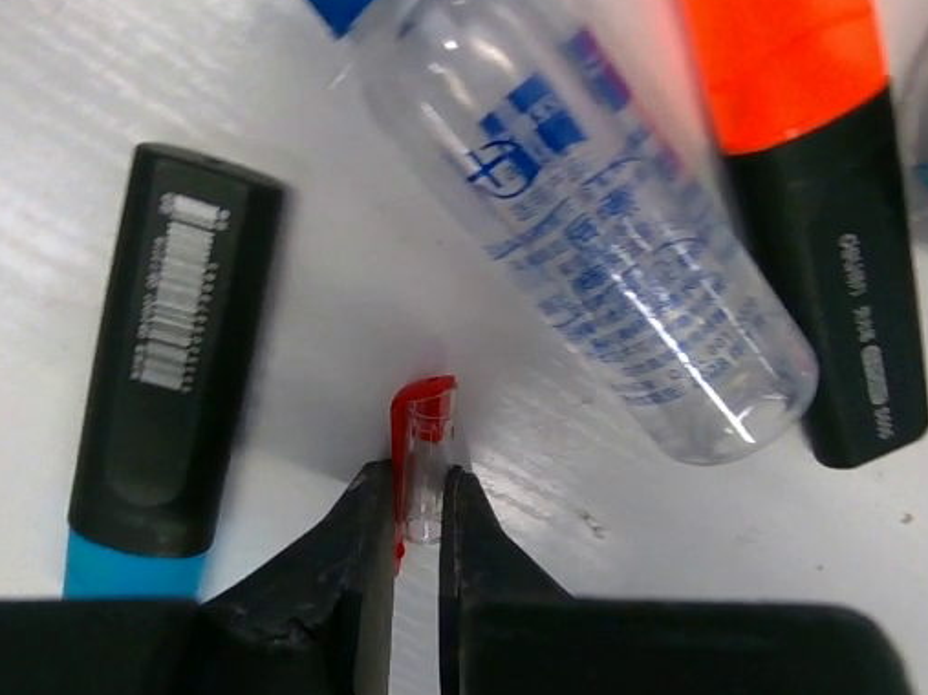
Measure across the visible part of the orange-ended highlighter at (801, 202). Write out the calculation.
Physical size ≈ 2.5 cm
Edges: (742, 218), (900, 178)
Apparent size = √((900 − 742)² + (218 − 178)²) = 163 px
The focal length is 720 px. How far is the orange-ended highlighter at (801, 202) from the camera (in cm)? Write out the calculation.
Depth = focal length × physical size ÷ apparent size = 720 × 2.5 ÷ 163 = 11.0 cm
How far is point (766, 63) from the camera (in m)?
0.106
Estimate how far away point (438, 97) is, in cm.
9.8
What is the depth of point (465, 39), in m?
0.094
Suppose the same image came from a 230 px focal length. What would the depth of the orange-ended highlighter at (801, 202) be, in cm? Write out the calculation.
Depth = focal length × physical size ÷ apparent size = 230 × 2.5 ÷ 163 = 3.5 cm
